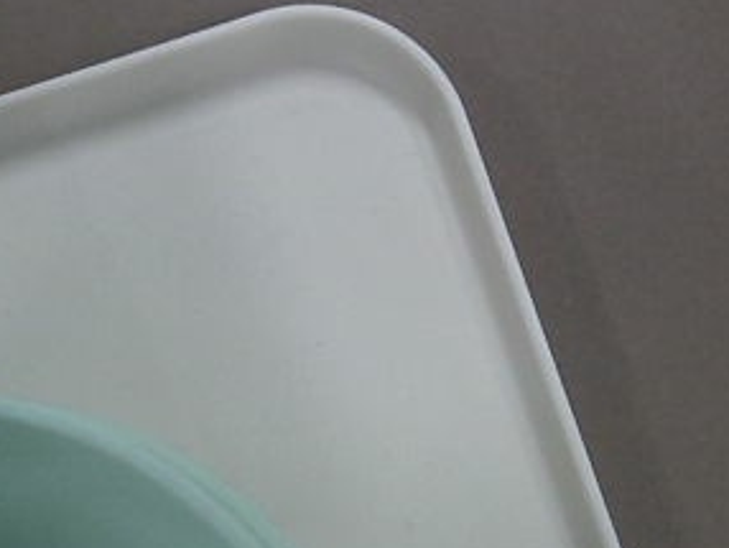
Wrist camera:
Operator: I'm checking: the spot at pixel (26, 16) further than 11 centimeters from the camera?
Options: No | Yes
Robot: Yes
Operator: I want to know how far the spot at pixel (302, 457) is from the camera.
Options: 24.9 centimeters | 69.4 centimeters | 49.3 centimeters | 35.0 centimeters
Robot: 24.9 centimeters
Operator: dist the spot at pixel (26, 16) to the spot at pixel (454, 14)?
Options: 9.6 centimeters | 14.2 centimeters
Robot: 9.6 centimeters
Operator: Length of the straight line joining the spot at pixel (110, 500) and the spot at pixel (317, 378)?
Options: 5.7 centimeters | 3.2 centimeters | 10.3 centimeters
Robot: 5.7 centimeters
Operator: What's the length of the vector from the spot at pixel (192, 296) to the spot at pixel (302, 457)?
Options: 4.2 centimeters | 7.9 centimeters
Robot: 4.2 centimeters
